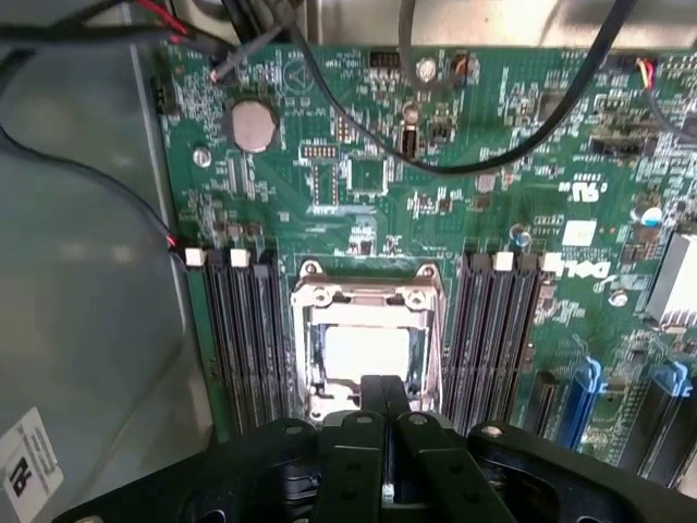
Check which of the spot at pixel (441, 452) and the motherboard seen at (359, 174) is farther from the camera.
The motherboard seen at (359, 174).

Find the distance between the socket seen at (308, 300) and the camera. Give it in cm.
Approximately 21.0 centimetres.

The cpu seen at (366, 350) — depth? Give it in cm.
Approximately 21.9 centimetres.

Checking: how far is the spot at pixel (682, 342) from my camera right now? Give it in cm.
Approximately 21.5 centimetres.

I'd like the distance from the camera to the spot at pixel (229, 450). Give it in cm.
Approximately 9.4 centimetres.

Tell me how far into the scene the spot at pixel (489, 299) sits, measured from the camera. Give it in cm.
Approximately 20.5 centimetres.

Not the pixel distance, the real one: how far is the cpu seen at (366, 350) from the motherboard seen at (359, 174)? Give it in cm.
Approximately 8.9 centimetres.

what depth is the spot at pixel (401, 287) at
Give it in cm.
Approximately 20.4 centimetres.

